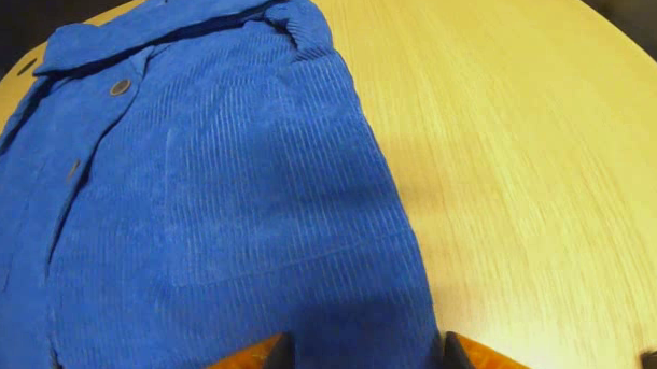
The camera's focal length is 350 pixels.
Looking at this photo, what's the depth of the spot at <615, 189>? (Unit: millimetres) No need to be exact. Just the number.
Answer:
164
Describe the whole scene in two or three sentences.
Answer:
A blue ribbed garment, which looks like a corduroy shirt or jacket with buttons and a collar, lies spread out on a yellowish wooden surface. Dark and orange gripper tips show at the bottom edge of the photo. The corners of the view beyond the surface are dark.
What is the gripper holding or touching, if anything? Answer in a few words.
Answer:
Possibly the blue fabric; contact isn't clear
How far away does the spot at <444, 139> sit from the point where this was shot? (Unit: millimetres) No need to be exact. Just the number.
Answer:
199
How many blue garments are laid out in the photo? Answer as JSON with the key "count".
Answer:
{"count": 1}
I wonder if the jacket @ <206, 221> is further away from the camera than the spot at <450, 23>. Return a boolean.
Answer:
false
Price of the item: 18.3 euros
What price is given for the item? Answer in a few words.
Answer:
18.3 euros
In terms of distance from the camera, does the spot at <316, 53> exceed the spot at <231, 301>? Return a boolean.
Answer:
true
